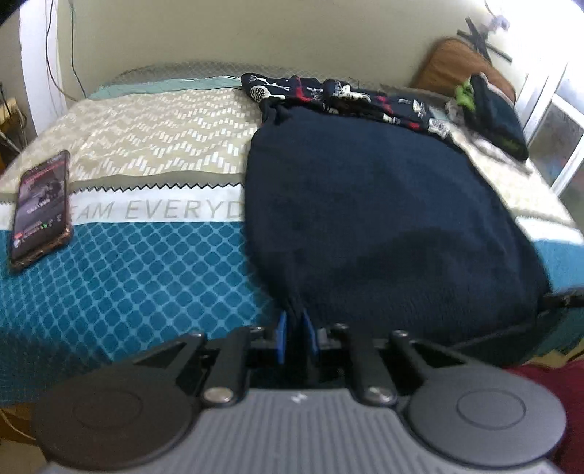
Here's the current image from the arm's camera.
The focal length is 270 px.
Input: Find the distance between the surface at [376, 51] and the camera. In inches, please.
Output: Looks like 19.1 in.
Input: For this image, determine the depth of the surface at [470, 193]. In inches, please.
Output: Approximately 11.3 in.
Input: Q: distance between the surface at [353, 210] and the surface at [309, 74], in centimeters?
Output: About 46.7 cm.
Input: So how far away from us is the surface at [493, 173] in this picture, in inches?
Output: 15.0 in from the camera.
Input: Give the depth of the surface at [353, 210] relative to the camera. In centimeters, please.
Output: It's roughly 22.3 cm from the lens.
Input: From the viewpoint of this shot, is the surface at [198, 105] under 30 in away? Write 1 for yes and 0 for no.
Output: 1
